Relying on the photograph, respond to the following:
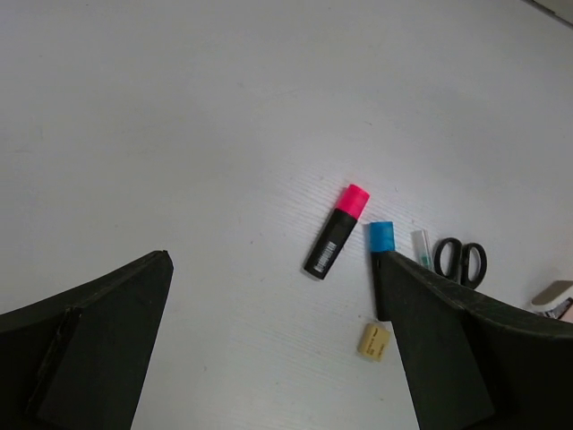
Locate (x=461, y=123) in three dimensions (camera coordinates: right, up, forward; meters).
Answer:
(0.212, 0.119, 0.428)

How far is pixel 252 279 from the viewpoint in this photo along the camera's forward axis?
1.143 ft

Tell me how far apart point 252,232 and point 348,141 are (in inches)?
5.89

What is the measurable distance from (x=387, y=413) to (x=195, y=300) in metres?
0.23

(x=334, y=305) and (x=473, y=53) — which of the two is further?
(x=473, y=53)

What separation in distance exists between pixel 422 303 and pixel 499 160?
1.331ft

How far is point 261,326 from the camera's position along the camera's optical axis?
13.54 inches

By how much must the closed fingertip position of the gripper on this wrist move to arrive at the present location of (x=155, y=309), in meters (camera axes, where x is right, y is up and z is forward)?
(-0.045, -0.018, -0.016)

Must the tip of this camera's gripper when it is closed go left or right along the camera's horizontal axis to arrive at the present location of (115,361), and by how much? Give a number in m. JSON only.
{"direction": "left", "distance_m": 0.046}

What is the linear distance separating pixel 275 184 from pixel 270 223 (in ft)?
0.14

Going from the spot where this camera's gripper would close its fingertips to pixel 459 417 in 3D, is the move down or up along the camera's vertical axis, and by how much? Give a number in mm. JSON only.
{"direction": "down", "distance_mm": 32}

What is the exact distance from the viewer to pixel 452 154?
0.42 m

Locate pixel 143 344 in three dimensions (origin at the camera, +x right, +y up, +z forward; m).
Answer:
(-0.051, -0.044, 0.122)

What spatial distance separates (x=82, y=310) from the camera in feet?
0.28

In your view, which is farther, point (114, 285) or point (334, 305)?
point (334, 305)

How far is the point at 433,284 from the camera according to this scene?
4.06 inches

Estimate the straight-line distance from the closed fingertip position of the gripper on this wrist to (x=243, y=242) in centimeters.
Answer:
20.6

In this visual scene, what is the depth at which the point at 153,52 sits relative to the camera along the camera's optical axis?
360mm

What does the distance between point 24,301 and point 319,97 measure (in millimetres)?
350

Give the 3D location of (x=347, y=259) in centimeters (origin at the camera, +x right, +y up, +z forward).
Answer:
(6.2, -4.2, 37.2)

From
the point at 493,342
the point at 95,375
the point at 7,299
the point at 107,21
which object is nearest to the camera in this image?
the point at 493,342

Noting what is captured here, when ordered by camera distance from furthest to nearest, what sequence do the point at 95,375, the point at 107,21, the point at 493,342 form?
the point at 107,21 > the point at 95,375 > the point at 493,342

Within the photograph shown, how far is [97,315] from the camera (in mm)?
93

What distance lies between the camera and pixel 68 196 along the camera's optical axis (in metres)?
0.32

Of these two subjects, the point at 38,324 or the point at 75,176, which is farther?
the point at 75,176

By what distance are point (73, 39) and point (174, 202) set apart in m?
0.19

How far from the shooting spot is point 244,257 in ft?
1.15
